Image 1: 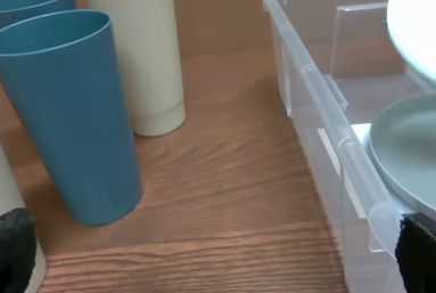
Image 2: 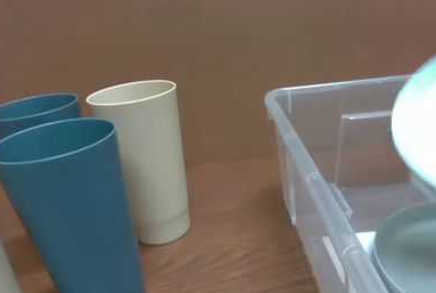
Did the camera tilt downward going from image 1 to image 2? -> no
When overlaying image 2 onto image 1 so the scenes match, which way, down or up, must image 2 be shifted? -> up
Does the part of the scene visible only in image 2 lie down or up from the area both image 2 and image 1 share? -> up
